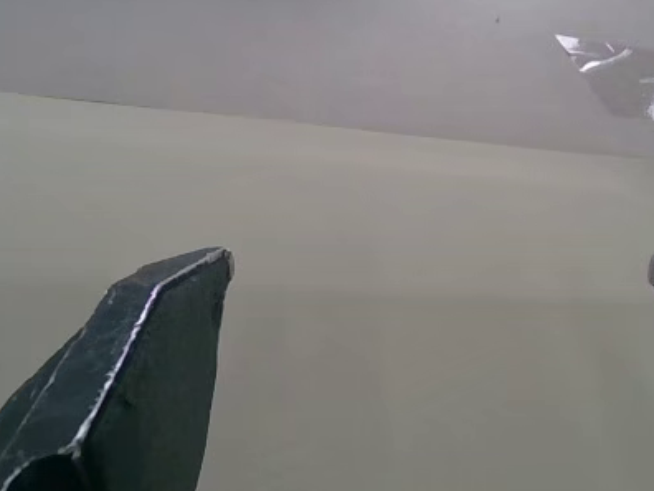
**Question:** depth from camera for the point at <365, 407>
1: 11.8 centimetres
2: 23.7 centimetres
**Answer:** 1

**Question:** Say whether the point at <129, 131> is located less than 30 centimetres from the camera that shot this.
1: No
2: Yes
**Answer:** 2

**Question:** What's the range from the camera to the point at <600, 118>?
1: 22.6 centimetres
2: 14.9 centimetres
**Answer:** 1

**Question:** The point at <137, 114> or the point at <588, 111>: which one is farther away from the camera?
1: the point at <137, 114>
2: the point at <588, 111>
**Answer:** 2

